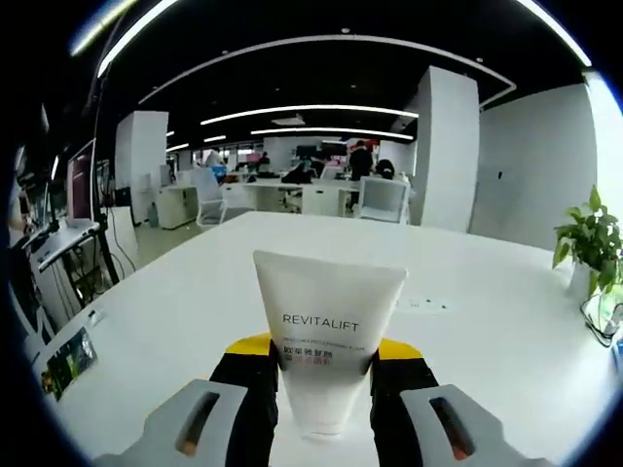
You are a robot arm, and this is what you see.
spatial distance the tube at x=328, y=346 to the point at x=206, y=376 ... 0.7 feet
spatial distance the point at x=375, y=211 to the point at x=151, y=251 ... 8.9 feet
spatial distance the point at x=162, y=226 to the point at x=313, y=133 ... 13.5 feet
spatial distance the point at x=156, y=188 to the point at x=409, y=370 ... 13.4 feet
viewer distance to the point at x=162, y=226 ... 8.9 feet
depth order the point at x=206, y=376 vs the tube at x=328, y=346 - farther ... the point at x=206, y=376
